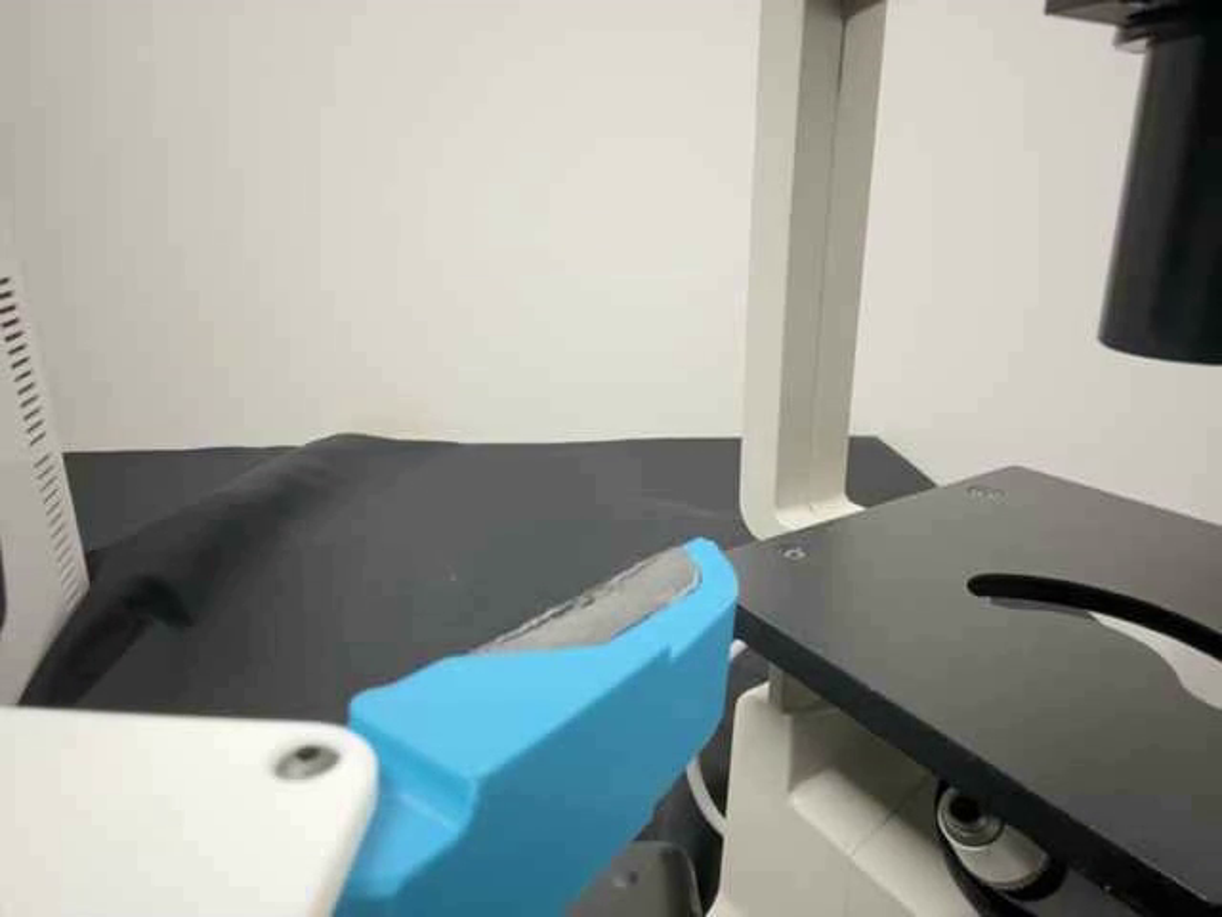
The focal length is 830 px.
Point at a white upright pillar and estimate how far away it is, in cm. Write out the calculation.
Pixel: (802, 266)
Edge pixels: (749, 265), (861, 271)
Apparent span = sqrt((861 - 749)^2 + (271 - 265)^2) = 112 px
Real span: about 4.4 cm
Depth = focal length * real span / apparent span = 830 * 4.4 / 112 = 32.6 cm
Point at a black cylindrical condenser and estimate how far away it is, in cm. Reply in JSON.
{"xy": [1167, 190], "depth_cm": 19.4}
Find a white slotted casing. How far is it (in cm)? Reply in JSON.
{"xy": [21, 476], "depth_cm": 52.7}
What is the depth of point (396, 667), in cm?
57.5
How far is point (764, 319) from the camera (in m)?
0.32
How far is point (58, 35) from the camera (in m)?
0.93
